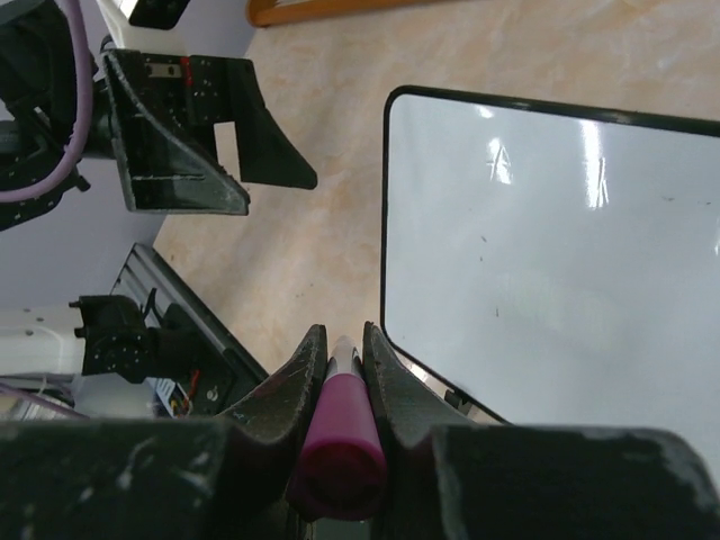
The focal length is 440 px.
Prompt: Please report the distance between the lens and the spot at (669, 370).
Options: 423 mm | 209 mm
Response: 209 mm

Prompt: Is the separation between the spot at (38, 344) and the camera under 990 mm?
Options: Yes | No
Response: Yes

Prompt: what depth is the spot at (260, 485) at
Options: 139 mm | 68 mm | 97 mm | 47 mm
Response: 47 mm

